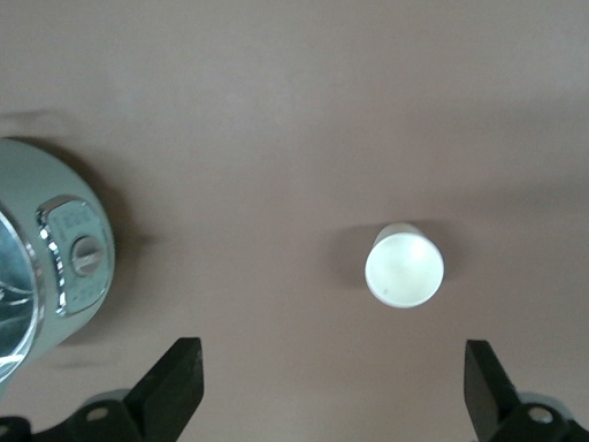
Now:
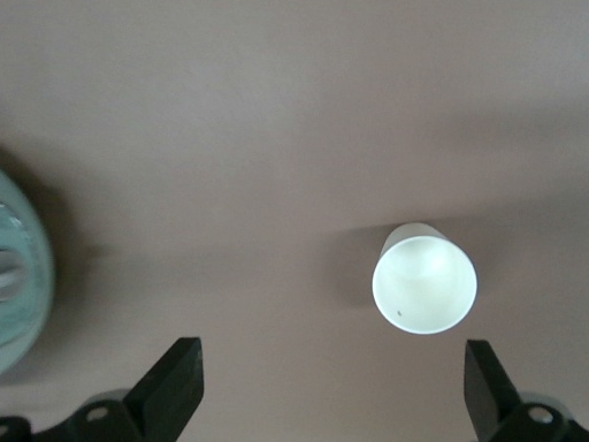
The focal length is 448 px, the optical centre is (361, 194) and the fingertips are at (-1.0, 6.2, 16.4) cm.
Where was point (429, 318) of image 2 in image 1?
[408, 295]
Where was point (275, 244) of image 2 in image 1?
[289, 236]
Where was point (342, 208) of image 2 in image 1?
[343, 209]
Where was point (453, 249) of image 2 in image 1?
[428, 243]
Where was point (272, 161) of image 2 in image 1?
[288, 167]
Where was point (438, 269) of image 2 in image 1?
[417, 258]
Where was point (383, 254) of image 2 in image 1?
[375, 246]
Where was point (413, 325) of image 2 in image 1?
[395, 301]
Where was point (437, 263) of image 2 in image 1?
[416, 253]
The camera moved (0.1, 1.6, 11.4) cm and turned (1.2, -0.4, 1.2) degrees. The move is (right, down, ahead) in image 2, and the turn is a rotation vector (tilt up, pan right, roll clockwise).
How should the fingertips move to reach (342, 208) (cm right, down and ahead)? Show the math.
In image 1: (343, 209)
Lens distortion: small, but the parallax is too slight for a reliable depth
Depth by eye ≈ 41.0 cm
Right of the camera = (x - centre x) × depth / focal length = (342 - 361) × 41.0 / 448 = -1.7 cm
Down from the camera = (y - centre y) × depth / focal length = (208 - 194) × 41.0 / 448 = 1.3 cm
From the fingertips = (right, down, depth) - fingertips = (-1.7, 1.3, 41.0) - (-1.0, 6.2, 16.4) = (-0.7, -4.9, 24.6) cm
Would closing now pinch that exact spot? no
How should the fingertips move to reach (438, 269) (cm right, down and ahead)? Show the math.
In image 1: (417, 258)
Lens distortion: small
With the camera's turn undone = (417, 258) rotated by (-1.2, 0.4, -1.2) degrees = (422, 266)
Disparity in x = 422 - 438 = -16 px
Pixels from centre = 422 - 361 = 61 px
Depth = (focal length × move right - pixels from centre × move ahead) / disparity = (448 × 0.1 - 61 × 11.4) / (-16) = (44.8 - 695.4) / (-16) = -650.6 / (-16) = 40.7 cm
Right of the camera = (x - centre x) × depth / focal length = (438 - 361) × 40.7 / 448 = 7.0 cm
Down from the camera = (y - centre y) × depth / focal length = (269 - 194) × 40.7 / 448 = 6.8 cm
From the fingertips = (right, down, depth) - fingertips = (7.0, 6.8, 40.7) - (-1.0, 6.2, 16.4) = (8.0, 0.6, 24.3) cm
Would closing now pinch that exact spot? no
